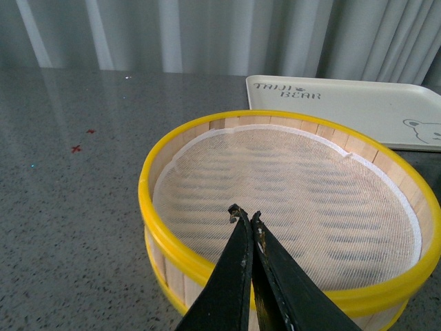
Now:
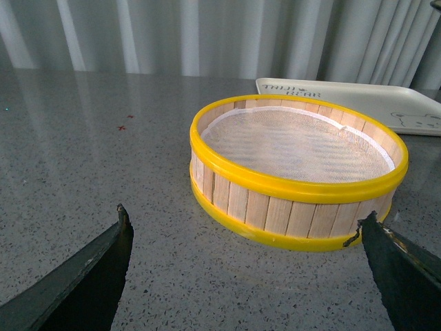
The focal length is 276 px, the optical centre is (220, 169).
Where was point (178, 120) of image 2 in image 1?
[148, 135]
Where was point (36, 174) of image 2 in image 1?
out of view
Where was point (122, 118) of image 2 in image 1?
[80, 135]
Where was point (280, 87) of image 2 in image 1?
[274, 86]
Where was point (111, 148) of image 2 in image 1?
[56, 181]
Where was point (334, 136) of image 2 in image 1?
[336, 164]
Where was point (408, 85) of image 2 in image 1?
[421, 81]
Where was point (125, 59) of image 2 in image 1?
[96, 54]
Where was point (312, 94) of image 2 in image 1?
[311, 96]
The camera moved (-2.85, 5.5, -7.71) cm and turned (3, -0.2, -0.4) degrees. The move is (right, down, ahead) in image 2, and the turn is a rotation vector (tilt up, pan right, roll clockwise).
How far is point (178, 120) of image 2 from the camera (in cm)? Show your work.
In image 1: (148, 135)
Lens distortion: small
Without the rotation = (148, 135) rotated by (-3, 0.2, 0.4) degrees = (150, 149)
Parallax in y = 149 - 120 = 29 px
Pixels from centre = 149 - 169 = -20 px
Depth = (focal length * move down - pixels from centre * move ahead) / parallax = (276 * 5.5 - (-20) * (-7.71)) / 29 = (1518 - 154.2) / 29 = 1363.8 / 29 = 47.0 cm
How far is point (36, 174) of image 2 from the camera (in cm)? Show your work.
In image 1: out of view, so can't triangulate
Depth by eye ≈ 31.2 cm
